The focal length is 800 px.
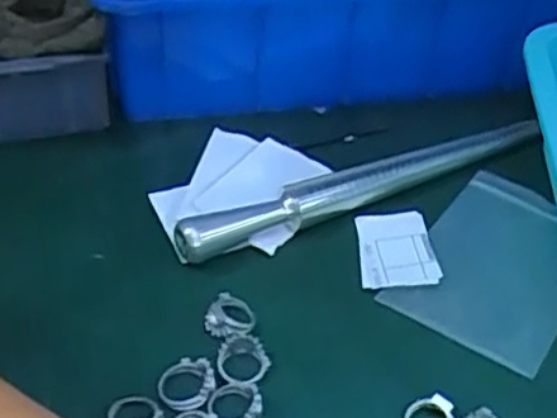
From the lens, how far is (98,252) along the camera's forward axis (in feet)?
1.325

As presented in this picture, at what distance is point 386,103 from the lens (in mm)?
502

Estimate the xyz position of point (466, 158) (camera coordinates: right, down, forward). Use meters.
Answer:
(0.108, -0.029, 0.457)

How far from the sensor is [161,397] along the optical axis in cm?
33.6

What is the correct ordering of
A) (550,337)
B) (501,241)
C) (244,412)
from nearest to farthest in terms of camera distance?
(244,412) < (550,337) < (501,241)

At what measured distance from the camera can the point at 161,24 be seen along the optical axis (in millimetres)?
449

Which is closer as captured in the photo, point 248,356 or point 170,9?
point 248,356

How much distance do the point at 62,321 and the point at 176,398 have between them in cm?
8.2

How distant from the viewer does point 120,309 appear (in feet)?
1.242

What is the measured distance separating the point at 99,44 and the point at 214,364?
0.640ft

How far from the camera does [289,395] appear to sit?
345 mm

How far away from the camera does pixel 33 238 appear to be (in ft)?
1.437

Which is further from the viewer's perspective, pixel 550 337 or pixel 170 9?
pixel 170 9

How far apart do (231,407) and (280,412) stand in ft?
0.068

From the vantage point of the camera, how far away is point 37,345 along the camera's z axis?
38.2 cm

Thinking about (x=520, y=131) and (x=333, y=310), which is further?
(x=520, y=131)

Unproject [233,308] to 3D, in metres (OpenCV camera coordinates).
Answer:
(-0.021, 0.046, 0.368)

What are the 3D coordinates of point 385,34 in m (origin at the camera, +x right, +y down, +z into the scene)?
(0.064, -0.104, 0.479)

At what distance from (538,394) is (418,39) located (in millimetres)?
229

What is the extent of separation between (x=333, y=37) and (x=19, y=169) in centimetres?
20.2

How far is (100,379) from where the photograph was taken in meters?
0.346

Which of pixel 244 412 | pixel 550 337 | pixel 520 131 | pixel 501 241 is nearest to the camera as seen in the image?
pixel 244 412
